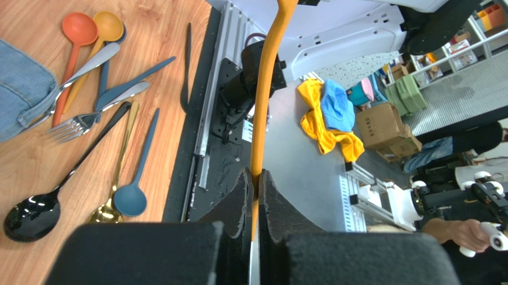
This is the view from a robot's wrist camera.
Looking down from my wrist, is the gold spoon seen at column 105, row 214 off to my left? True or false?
true
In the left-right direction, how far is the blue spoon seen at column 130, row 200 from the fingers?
16.1 cm left
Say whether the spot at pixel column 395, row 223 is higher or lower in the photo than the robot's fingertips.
lower
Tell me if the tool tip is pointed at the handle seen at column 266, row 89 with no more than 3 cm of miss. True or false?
false
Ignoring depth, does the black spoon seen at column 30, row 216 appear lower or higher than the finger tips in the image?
lower
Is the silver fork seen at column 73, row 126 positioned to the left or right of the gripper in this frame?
left
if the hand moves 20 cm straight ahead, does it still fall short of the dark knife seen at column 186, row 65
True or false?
true
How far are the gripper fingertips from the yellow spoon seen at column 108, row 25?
about 37.4 cm
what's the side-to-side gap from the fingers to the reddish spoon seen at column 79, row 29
24.7 cm left
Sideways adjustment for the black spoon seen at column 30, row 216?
21.6 cm left
